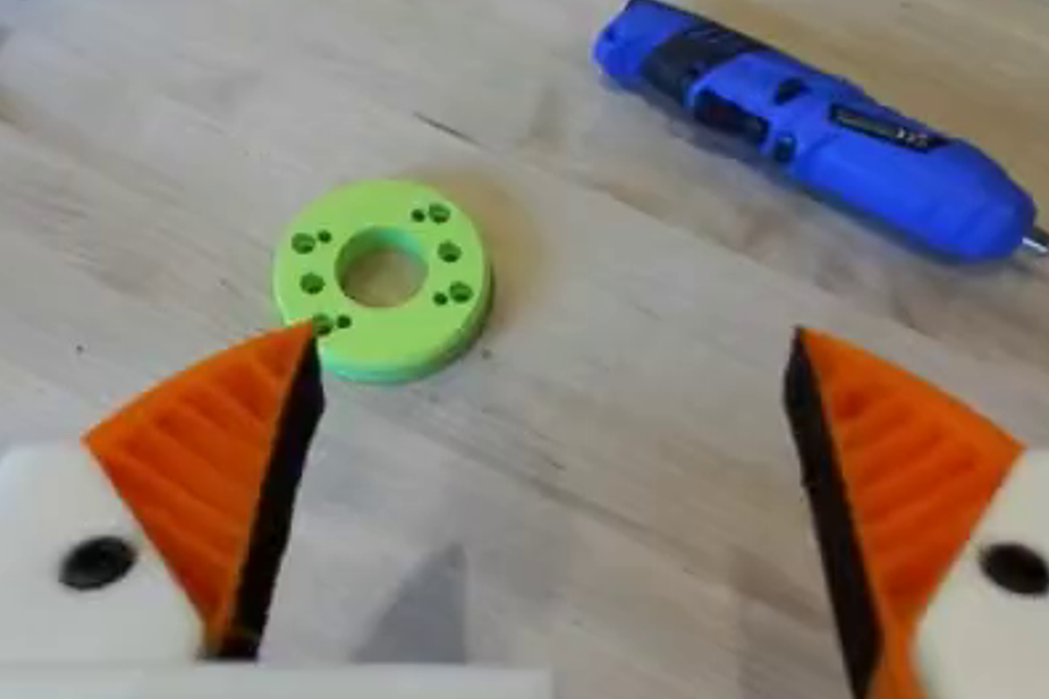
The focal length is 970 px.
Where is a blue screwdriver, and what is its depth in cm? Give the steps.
Position in the image: (904, 173)
Edge pixels: (813, 193), (865, 94)
Span in the image = √((865 - 813)² + (193 - 94)²) = 112 px
Actual span ≈ 4.7 cm
Distance from the camera = focal length × actual span / span in the image = 970 × 4.7 / 112 = 40.7 cm
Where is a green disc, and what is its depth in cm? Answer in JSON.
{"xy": [385, 345], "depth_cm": 38.4}
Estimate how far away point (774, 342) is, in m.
0.415
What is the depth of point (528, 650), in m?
0.357
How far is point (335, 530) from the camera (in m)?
0.371
